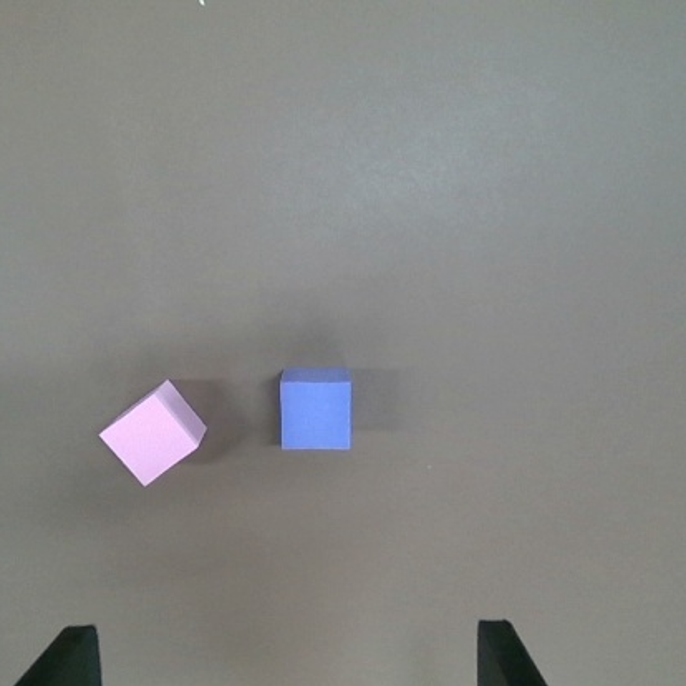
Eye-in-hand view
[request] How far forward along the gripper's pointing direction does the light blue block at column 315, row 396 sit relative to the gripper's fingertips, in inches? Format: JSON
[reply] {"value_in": 15.2}
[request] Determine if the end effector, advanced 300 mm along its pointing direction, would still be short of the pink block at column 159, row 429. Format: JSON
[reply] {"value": true}
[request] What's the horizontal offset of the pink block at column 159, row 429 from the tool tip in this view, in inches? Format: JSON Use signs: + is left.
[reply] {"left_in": 5.2}
